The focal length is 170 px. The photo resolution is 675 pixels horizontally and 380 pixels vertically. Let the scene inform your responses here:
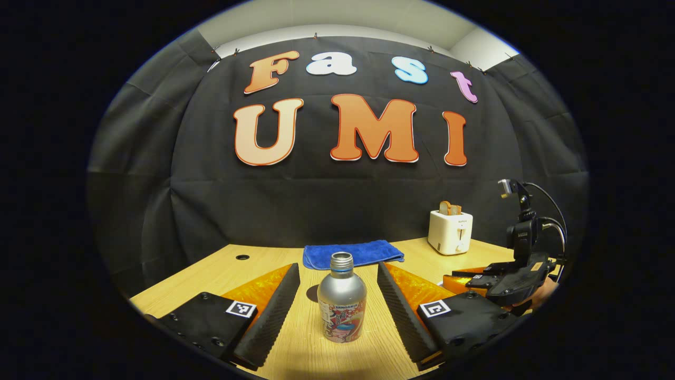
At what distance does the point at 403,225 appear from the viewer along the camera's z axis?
0.710m

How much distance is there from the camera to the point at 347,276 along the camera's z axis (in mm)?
194

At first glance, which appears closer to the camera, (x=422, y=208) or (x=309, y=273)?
(x=309, y=273)

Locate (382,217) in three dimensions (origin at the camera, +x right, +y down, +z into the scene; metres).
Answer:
(0.195, 0.117, 0.698)

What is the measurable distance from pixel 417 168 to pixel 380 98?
0.393 m

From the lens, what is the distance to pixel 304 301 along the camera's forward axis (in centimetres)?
32.3

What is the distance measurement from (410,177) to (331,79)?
621mm

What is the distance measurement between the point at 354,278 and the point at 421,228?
25.78 inches

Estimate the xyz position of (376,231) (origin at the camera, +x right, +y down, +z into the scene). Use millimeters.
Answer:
(176, 191, 707)

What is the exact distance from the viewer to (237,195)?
633 millimetres

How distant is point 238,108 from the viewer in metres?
0.611

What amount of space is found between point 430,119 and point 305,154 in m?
0.605

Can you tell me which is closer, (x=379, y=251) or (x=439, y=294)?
(x=439, y=294)

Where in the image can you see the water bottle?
[341, 301]

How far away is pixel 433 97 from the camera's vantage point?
61.7 cm

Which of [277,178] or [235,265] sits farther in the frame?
[277,178]

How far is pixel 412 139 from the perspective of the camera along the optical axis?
649mm

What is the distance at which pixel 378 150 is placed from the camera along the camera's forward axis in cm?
64.9
